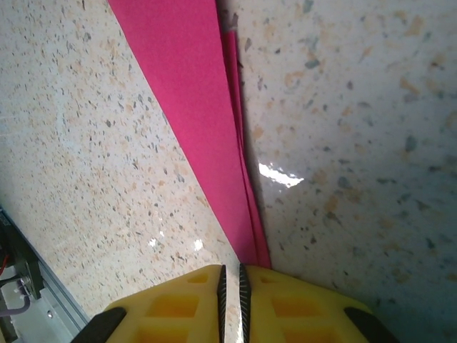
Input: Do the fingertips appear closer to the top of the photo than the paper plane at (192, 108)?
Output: no
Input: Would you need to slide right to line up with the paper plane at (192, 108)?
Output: no
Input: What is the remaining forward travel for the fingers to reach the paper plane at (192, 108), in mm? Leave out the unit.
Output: 20
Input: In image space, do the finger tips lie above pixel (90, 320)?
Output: yes
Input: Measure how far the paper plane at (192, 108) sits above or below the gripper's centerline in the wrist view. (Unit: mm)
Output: 52 up
